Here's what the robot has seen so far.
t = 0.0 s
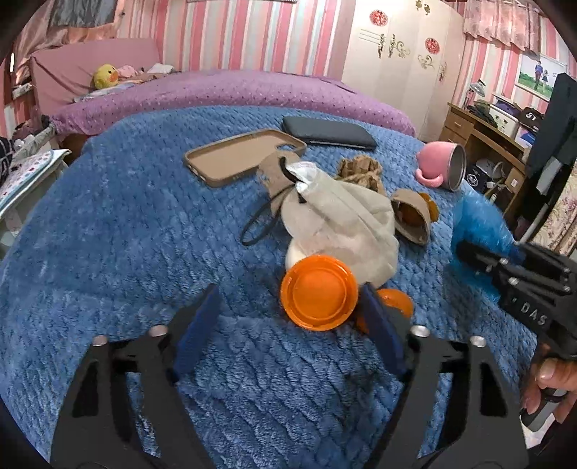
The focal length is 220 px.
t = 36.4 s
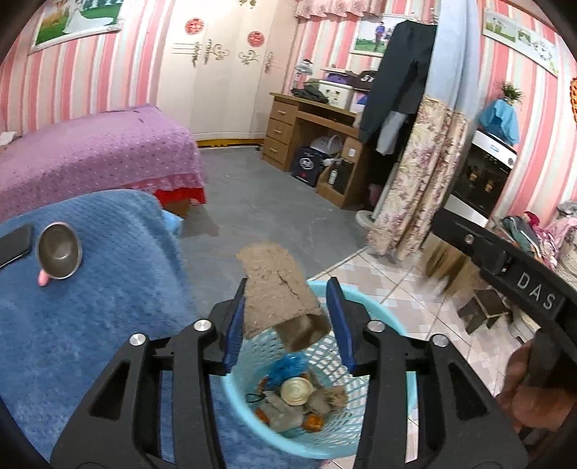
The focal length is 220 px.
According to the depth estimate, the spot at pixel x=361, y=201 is 69.5 inches from the camera.
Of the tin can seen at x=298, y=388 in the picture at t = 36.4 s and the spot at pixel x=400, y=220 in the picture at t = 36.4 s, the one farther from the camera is the spot at pixel x=400, y=220 in the picture at t = 36.4 s.
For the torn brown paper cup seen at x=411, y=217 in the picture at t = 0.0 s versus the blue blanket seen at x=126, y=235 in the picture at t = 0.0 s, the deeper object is the torn brown paper cup.
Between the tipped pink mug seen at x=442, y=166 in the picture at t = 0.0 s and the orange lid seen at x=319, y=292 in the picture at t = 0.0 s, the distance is 11.1 inches.
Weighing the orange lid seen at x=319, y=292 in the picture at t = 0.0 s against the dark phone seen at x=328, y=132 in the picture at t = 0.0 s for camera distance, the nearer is the orange lid.
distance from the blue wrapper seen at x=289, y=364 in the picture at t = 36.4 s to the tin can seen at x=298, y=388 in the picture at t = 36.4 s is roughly 2.0 inches
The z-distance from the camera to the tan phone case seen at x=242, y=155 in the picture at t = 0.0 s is 9.7 inches.
